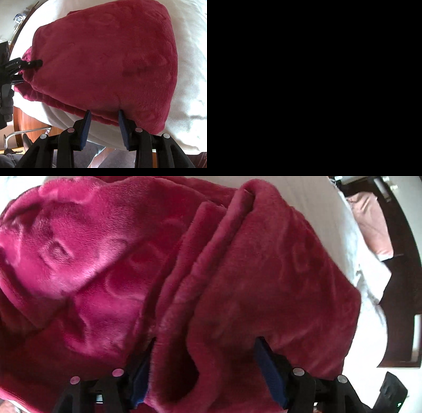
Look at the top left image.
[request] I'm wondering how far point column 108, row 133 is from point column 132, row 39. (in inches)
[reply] ~6.4in
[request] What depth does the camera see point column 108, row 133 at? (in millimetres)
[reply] Somewhere near 158mm.
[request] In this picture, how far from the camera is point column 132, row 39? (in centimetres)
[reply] Roughly 12.2cm.
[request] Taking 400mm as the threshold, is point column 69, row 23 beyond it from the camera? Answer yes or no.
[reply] no
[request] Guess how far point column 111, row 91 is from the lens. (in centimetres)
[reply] Maybe 12.2cm.
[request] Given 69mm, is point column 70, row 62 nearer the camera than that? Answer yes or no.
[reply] no
